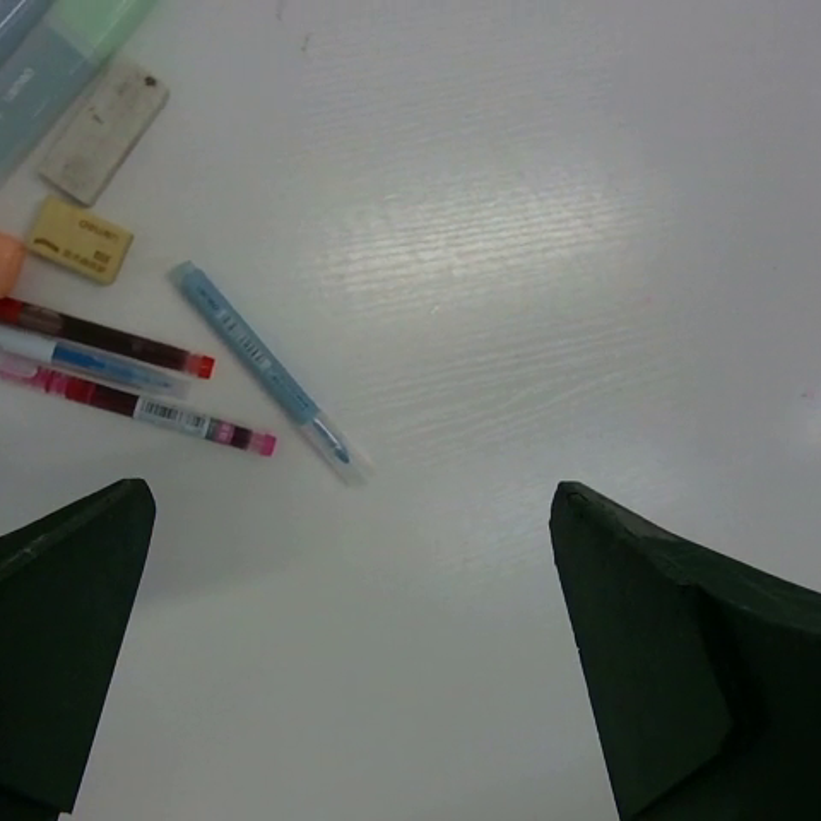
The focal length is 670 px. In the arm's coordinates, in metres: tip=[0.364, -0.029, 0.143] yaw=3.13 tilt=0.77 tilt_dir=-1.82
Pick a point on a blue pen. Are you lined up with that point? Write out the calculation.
Blue pen: at (318, 428)
Spot straight below the gripper: (289, 414)
Error right in the picture: about 0.012 m
Error up in the picture: about -0.007 m
Picture right, in the arm's axes = (cos(yaw), sin(yaw)) = (cos(3.13), sin(3.13)) = (-1.000, 0.012)
Picture up, in the arm's axes = (-sin(yaw), cos(yaw)) = (-0.012, -1.000)
Move = error right * picture right + error up * picture up = 0.012 * (-1.000, 0.012) + (-0.007) * (-0.012, -1.000) = (-0.012, 0.007) m
Goal = tip + move = (0.364, -0.029) + (-0.012, 0.007) = (0.352, -0.022) m
Distance to move = sqrt((-0.012)^2 + 0.007^2) = 0.014 m
Lined up (within 0.02 m)? 0.014 < 0.02, so yes
